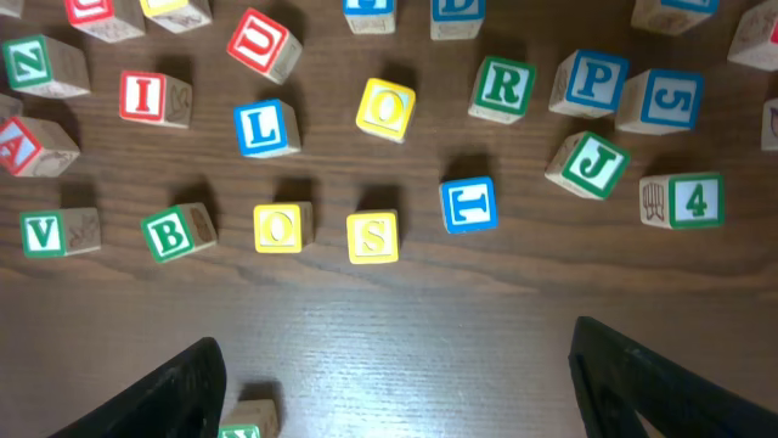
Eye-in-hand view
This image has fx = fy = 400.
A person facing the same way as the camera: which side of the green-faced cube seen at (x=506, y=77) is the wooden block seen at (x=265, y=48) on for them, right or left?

left

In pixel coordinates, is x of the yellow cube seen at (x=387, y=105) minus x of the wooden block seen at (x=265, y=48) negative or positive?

positive

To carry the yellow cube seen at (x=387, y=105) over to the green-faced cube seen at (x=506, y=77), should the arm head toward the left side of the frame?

no

